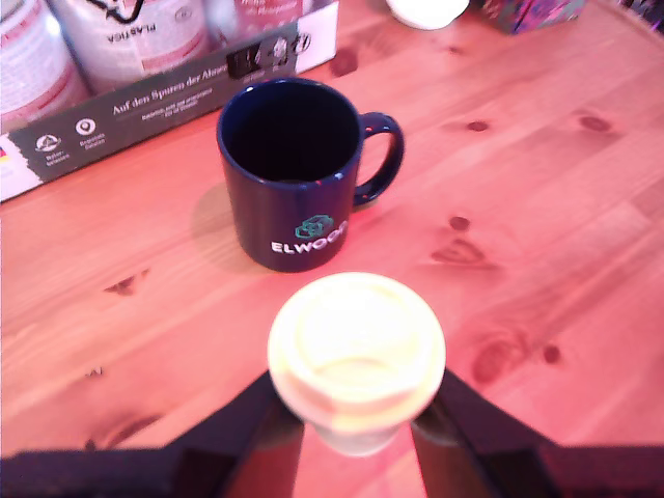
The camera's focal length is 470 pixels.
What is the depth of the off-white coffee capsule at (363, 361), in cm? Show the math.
Real size ≈ 3.4 cm
Endpoints: (295, 293), (416, 414)
Size in pixels = √((416 - 295)² + (414 - 293)²) = 171 px
Distance = focal length × real size / size in pixels = 470 × 3.4 / 171 = 9.3 cm
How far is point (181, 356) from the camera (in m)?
0.288
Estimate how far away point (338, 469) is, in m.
0.263
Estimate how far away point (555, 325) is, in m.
0.317
